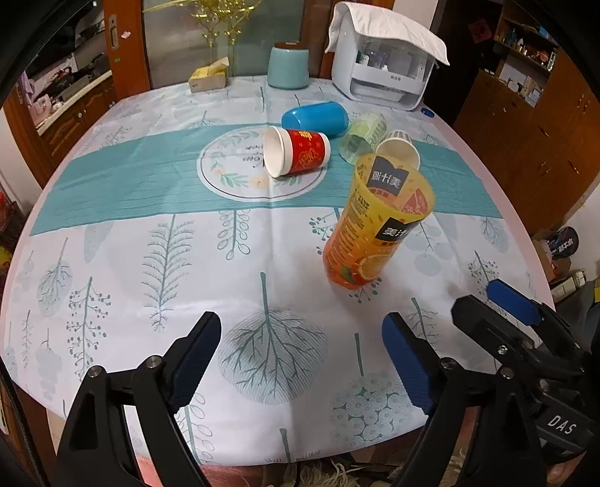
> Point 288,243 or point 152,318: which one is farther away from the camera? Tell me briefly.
Farther: point 288,243
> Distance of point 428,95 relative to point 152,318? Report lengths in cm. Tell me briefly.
Around 275.6 cm.
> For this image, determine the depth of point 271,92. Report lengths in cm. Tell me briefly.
The depth is 48.1 cm.
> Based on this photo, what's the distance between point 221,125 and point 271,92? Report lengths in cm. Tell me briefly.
Roughly 21.4 cm.
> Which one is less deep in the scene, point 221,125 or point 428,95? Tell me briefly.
Point 221,125 sits closer.
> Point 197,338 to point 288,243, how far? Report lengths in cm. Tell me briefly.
About 17.9 cm apart.
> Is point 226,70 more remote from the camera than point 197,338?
Yes.
